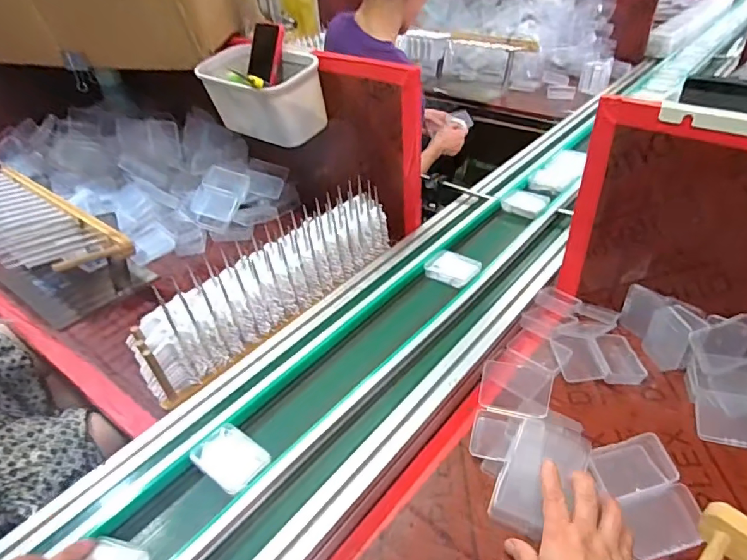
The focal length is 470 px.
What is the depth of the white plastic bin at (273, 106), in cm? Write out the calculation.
Opposite edges: (194, 73), (318, 74)
Real span ≈ 23.7 cm
Span in the image = √((318 - 194)² + (74 - 73)²) = 124 px
Distance = focal length × real span / span in the image = 470 × 23.7 / 124 = 89.8 cm
